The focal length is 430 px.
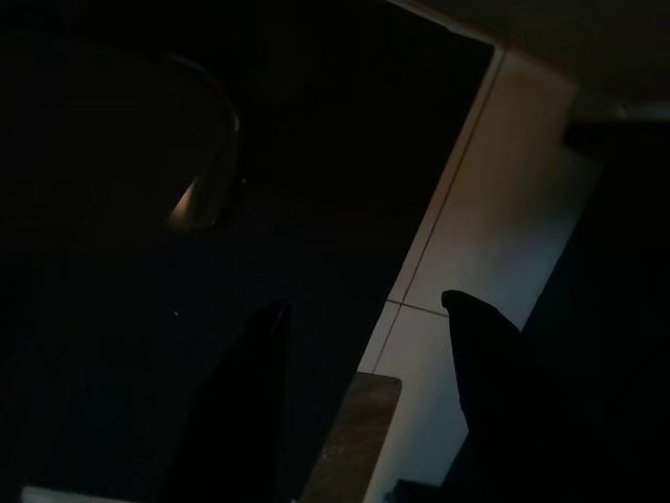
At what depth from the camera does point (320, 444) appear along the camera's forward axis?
0.81m

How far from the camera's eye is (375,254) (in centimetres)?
68.9

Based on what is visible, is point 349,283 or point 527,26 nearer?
point 527,26

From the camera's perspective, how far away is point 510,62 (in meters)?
0.62

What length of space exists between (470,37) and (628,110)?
0.24 m

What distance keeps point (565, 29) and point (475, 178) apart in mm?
244

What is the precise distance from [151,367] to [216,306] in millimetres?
154

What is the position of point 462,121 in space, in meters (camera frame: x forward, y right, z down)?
(0.641, 0.187, -0.188)

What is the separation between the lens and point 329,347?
2.404ft

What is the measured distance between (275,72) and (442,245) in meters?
0.37

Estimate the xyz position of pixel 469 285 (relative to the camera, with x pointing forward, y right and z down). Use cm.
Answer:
(73.6, 22.8, 6.9)

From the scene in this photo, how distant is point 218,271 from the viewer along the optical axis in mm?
655

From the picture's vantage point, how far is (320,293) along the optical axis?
0.69 m

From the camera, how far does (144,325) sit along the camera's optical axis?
66.5 cm

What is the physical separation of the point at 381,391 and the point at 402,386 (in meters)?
0.04

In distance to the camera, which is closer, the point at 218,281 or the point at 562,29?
the point at 562,29

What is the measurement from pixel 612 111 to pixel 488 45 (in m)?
0.19

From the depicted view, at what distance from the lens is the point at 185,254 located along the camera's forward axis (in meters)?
0.64

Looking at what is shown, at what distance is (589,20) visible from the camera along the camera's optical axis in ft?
1.41

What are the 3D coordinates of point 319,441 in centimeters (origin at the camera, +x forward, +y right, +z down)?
(80.2, -3.4, 37.1)
